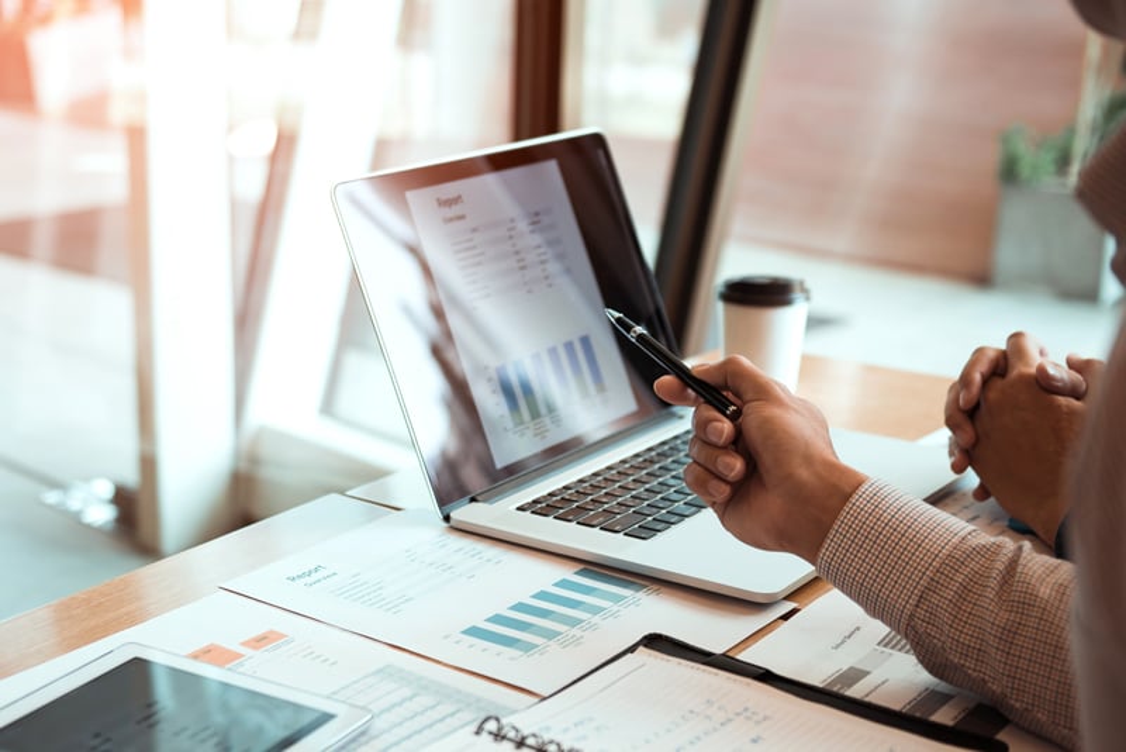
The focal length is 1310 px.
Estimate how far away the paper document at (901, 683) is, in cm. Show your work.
Opposite edges: (746, 649), (1057, 751)
True size ≈ 21.1 cm
Size in the image = sqrt((1057 - 746)^2 + (751 - 649)^2) = 327 px
Distance = focal length * true size / size in the image = 1310 * 21.1 / 327 = 84.5 cm
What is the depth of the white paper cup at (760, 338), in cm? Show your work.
Opposite edges: (791, 277), (791, 390)
True size ≈ 12.0 cm
Size in the image = 390 - 277 = 113 px
Distance = focal length * true size / size in the image = 1310 * 12.0 / 113 = 139.1 cm
